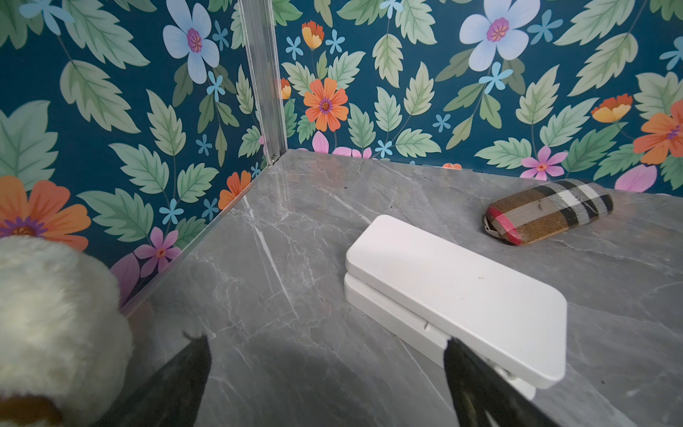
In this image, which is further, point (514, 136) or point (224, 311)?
point (514, 136)

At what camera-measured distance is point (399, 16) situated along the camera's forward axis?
13.50 inches

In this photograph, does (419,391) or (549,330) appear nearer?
(549,330)

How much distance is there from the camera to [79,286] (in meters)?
0.126

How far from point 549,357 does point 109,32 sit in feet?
1.383

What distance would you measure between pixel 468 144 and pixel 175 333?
0.462 m

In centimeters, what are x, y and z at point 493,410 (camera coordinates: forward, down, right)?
(6.8, 5.2, 4.7)

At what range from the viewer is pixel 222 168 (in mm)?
381

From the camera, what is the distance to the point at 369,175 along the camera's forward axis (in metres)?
0.398

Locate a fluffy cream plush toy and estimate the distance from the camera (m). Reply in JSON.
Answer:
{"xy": [55, 314], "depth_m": 0.114}

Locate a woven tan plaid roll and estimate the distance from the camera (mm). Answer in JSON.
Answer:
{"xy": [546, 216], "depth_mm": 261}

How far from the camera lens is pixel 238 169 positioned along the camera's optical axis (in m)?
0.415

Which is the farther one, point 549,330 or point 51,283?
point 549,330

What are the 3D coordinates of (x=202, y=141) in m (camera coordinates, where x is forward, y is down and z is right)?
(0.341, -0.099, -0.182)

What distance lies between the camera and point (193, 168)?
33.4cm

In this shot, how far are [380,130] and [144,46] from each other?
341 mm

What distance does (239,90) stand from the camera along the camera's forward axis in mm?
393

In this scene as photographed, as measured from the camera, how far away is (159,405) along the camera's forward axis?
0.067 meters

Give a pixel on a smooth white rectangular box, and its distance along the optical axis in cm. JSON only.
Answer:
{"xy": [455, 295], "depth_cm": 16.5}

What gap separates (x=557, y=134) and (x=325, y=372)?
17.65 inches
